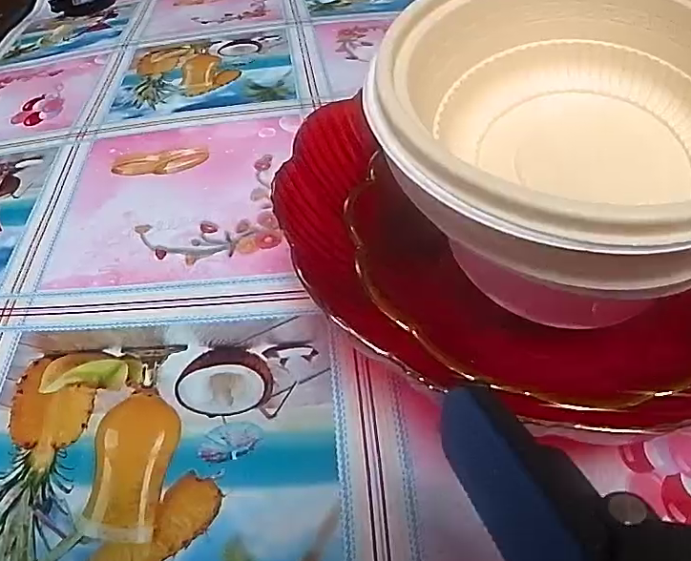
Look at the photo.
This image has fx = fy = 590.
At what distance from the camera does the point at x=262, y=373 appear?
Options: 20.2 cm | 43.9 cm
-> 20.2 cm
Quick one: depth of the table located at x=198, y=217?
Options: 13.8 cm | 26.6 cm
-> 26.6 cm
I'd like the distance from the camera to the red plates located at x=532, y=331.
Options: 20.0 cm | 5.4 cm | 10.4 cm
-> 20.0 cm
